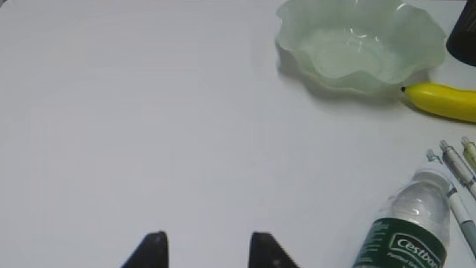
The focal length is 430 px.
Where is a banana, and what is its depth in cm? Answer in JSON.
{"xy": [439, 99], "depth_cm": 50.1}
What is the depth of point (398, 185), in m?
0.444
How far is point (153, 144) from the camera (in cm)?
47.8
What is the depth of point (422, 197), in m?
0.386
